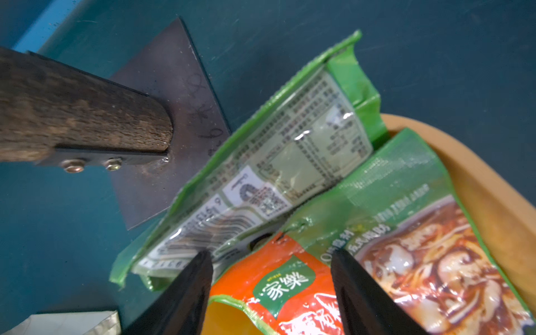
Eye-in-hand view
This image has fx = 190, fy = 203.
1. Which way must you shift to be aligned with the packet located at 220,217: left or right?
left
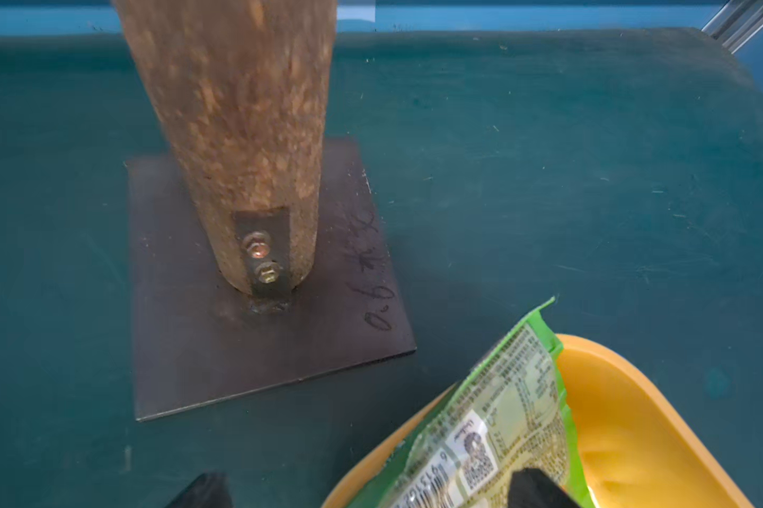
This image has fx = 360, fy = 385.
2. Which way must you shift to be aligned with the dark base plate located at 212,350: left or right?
left
